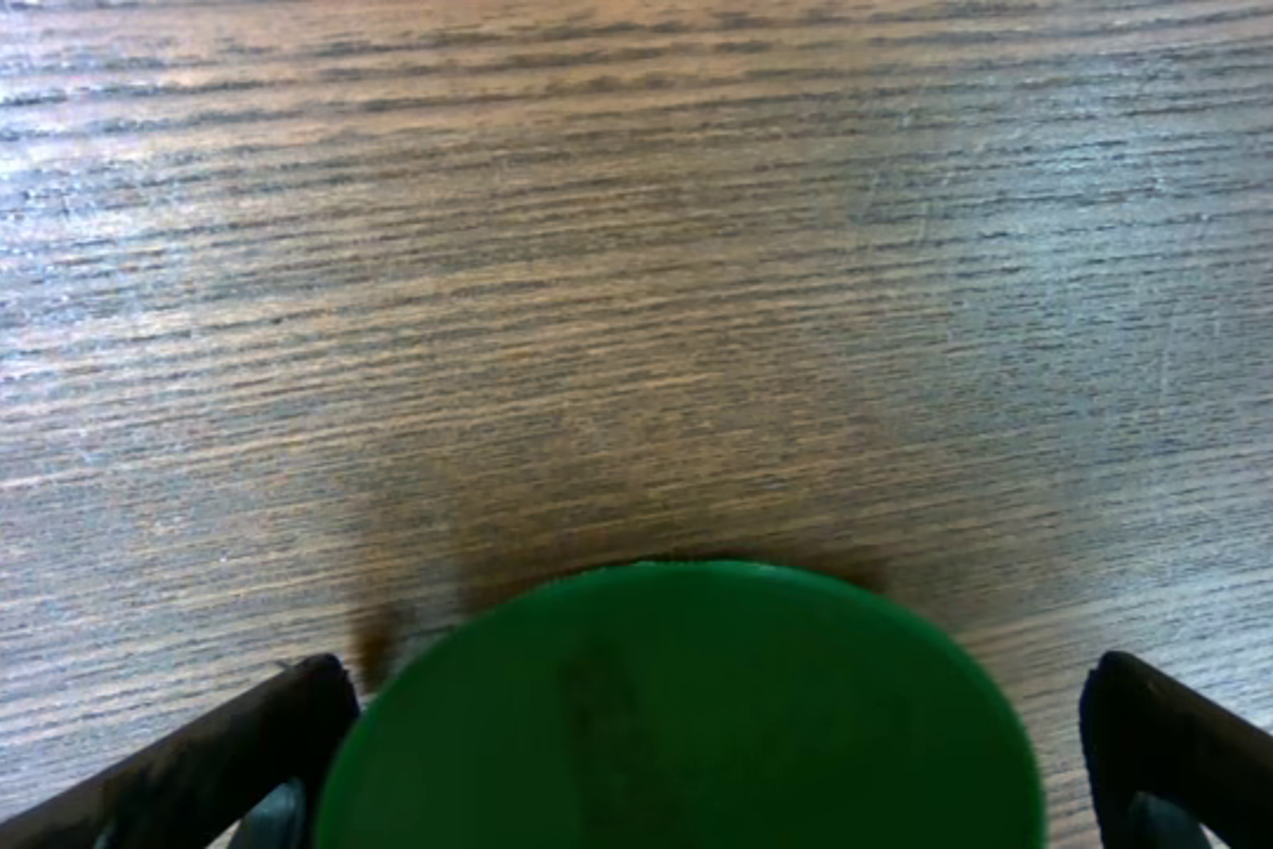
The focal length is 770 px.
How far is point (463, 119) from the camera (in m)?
0.085
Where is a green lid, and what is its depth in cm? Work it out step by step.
Position in the image: (698, 706)
Endpoints: (373, 705), (1005, 705)
Size in pixels = 1005 - 373 = 632 px
Physical size ≈ 7.7 cm
Depth = focal length * physical size / size in pixels = 770 * 7.7 / 632 = 9.4 cm
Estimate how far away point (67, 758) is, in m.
0.098
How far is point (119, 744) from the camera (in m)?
0.099
